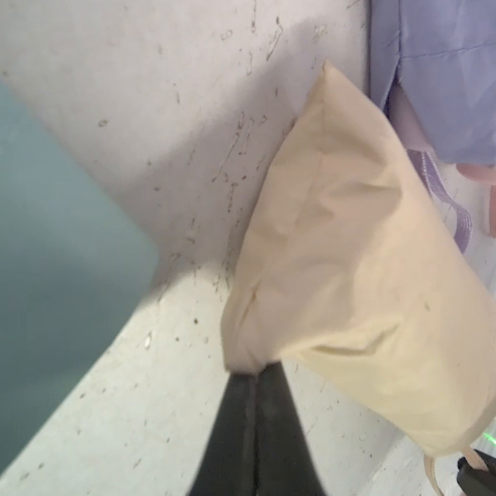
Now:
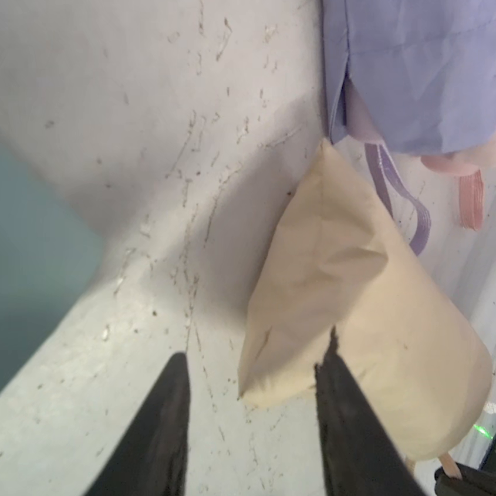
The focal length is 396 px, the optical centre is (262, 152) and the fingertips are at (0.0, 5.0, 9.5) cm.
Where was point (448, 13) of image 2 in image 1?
out of view
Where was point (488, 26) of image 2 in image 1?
out of view
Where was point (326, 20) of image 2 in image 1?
[375, 21]
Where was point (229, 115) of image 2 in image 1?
[276, 117]
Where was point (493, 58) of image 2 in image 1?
out of view
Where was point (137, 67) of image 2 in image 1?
[190, 66]
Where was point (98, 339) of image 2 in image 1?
[141, 347]
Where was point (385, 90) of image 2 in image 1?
[437, 95]
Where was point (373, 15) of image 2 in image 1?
[429, 17]
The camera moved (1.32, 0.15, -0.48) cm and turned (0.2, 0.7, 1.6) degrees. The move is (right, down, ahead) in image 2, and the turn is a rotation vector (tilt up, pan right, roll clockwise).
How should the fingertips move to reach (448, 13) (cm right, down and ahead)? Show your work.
Same point in image 1: out of view, so can't triangulate
Depth ≈ 12.2 cm
Right of the camera ≈ 5.7 cm
Down from the camera ≈ -4.0 cm
Offset = (right, down, depth) − fingertips = (5.7, -4.0, 12.2) − (0.0, 5.0, 9.5) = (5.7, -9.0, 2.7) cm
Between the fingers? no
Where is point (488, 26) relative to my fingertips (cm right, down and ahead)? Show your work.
Same point in image 1: out of view, so can't triangulate
Depth ≈ 13.2 cm
Right of the camera ≈ 7.5 cm
Down from the camera ≈ -3.9 cm
Offset = (right, down, depth) − fingertips = (7.5, -3.9, 13.2) − (0.0, 5.0, 9.5) = (7.5, -8.9, 3.7) cm
Between the fingers? no
